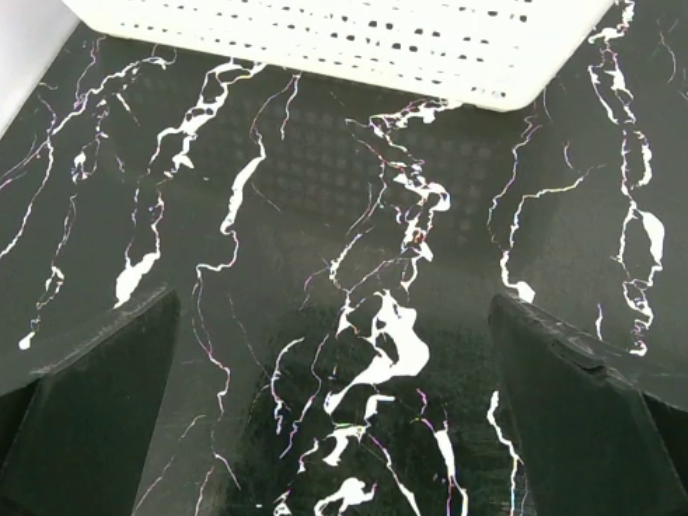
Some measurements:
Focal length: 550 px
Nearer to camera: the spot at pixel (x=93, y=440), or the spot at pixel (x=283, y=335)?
The spot at pixel (x=93, y=440)
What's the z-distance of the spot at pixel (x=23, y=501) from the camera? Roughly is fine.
0.08m
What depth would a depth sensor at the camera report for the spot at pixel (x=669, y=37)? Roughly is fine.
0.31m
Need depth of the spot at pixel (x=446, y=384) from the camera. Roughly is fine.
0.22m
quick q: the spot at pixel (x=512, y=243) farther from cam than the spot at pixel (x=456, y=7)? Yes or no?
Yes
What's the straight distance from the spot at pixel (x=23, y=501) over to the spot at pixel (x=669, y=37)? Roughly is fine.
0.37m
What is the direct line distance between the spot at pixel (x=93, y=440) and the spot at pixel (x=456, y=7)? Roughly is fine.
0.20m
